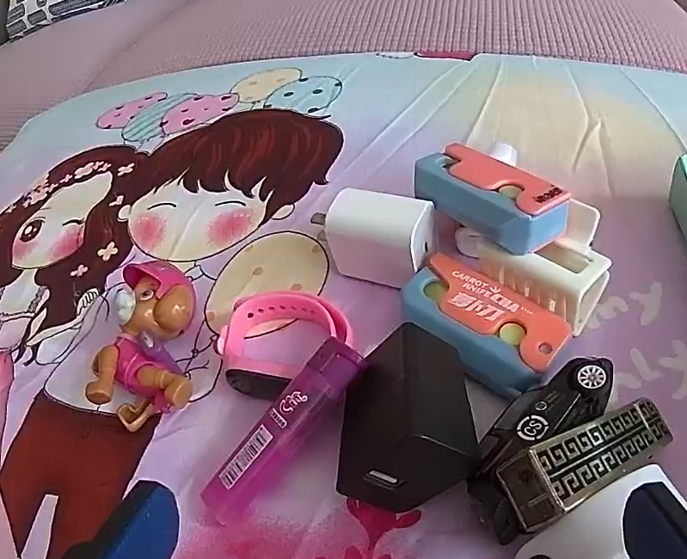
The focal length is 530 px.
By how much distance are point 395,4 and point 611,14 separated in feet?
0.748

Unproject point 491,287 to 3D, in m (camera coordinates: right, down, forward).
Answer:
(0.060, 0.003, 0.208)

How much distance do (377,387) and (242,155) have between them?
0.697 feet

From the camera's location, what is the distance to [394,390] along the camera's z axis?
16.2cm

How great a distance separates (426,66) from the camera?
1.254 feet

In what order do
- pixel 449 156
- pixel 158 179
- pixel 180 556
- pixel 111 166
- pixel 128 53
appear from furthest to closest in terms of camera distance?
pixel 128 53, pixel 111 166, pixel 158 179, pixel 449 156, pixel 180 556

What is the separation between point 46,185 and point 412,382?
344 mm

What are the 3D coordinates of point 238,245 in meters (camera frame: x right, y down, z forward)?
(-0.056, -0.019, 0.281)

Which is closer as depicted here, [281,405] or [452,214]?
[281,405]

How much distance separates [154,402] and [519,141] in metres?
0.245

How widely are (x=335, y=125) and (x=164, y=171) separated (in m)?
0.117

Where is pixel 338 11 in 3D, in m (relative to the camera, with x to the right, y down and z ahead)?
(-0.012, -0.292, 0.523)

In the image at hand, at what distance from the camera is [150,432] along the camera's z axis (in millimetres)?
211

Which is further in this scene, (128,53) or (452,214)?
(128,53)

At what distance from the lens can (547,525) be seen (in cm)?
12.2

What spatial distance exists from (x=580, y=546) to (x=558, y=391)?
0.191 feet

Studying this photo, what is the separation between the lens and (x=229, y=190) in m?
0.307

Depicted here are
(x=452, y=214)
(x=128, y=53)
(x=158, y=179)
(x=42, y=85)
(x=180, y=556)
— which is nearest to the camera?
(x=180, y=556)

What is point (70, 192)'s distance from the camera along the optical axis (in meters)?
0.346

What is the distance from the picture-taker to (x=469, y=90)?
0.344 meters

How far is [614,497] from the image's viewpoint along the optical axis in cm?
11.9

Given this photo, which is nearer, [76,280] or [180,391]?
[180,391]

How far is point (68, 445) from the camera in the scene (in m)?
0.212
